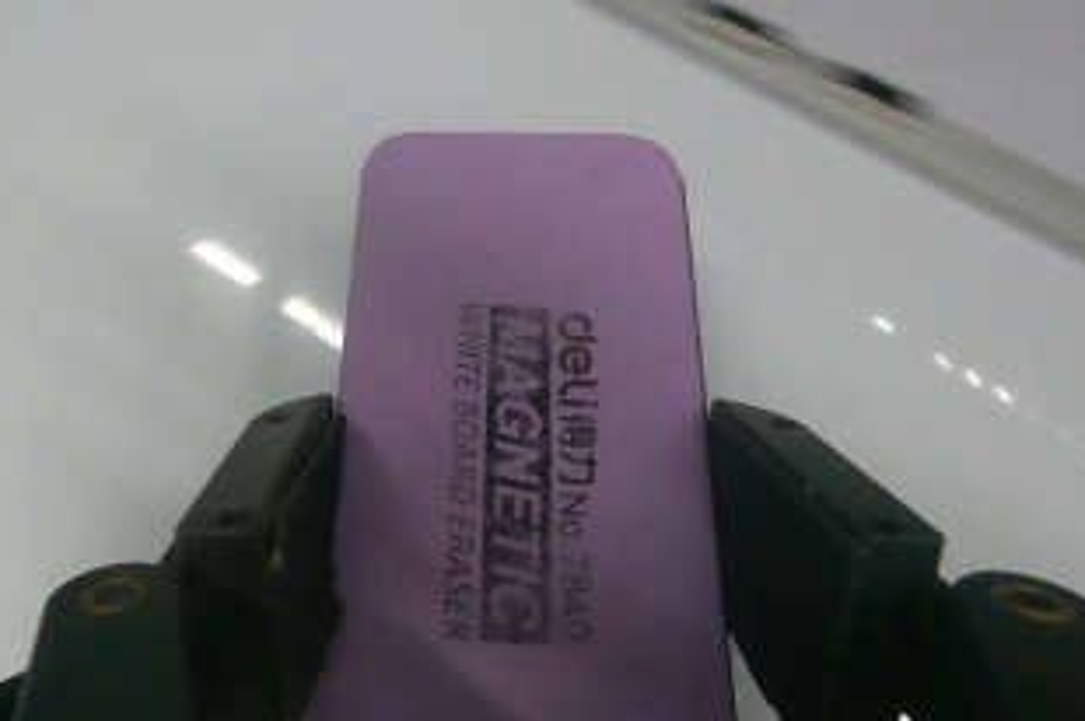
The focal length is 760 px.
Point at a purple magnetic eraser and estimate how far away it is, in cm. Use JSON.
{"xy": [519, 715], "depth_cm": 7.7}
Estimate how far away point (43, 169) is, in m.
0.148
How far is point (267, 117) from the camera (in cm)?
15.6
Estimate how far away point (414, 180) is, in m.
0.102
